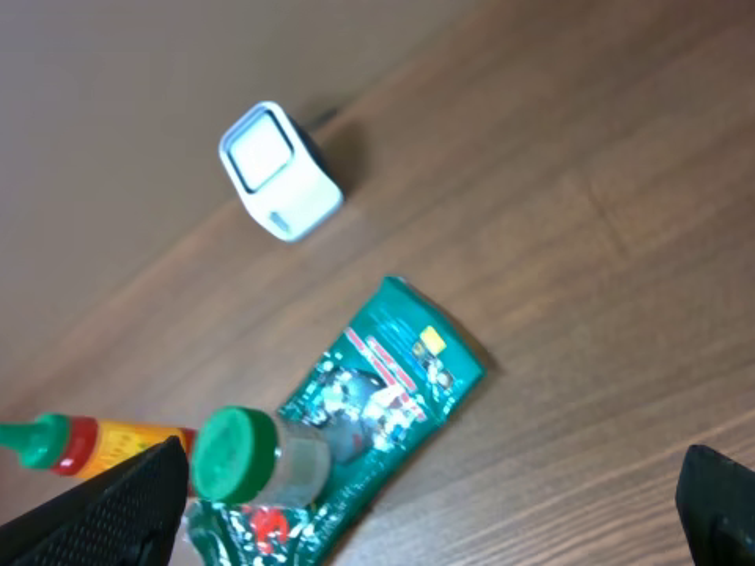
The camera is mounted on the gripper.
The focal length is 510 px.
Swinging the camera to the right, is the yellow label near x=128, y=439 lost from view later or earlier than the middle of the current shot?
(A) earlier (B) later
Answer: A
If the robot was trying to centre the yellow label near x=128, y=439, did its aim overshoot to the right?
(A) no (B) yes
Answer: B
